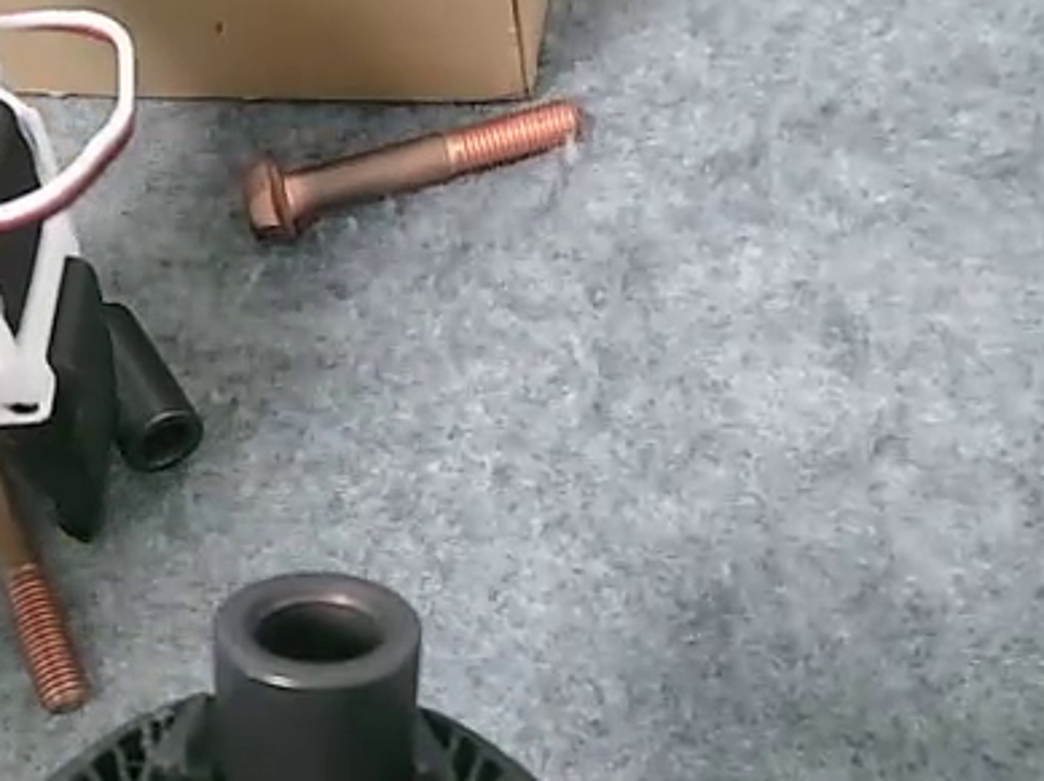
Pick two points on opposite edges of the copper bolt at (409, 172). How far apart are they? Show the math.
Real size ≈ 7.1 cm
Edges: (248, 205), (569, 140)
Size in the image = √((569 - 248)² + (205 - 140)²) = 328 px
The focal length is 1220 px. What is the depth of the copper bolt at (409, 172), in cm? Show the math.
Depth = focal length · real size / size in the image = 1220 · 7.1 / 328 = 26.4 cm
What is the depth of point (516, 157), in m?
0.27
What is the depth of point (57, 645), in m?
0.24
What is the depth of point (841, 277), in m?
0.24
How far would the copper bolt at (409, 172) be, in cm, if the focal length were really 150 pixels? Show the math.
Depth = focal length · real size / size in the image = 150 · 7.1 / 328 = 3.2 cm
